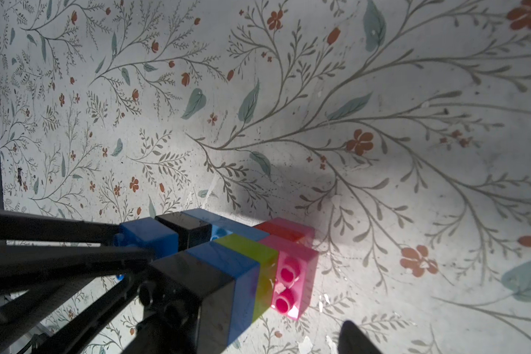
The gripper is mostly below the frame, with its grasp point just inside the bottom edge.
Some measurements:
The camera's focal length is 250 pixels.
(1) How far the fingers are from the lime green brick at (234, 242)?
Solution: The gap is 4.3 centimetres.
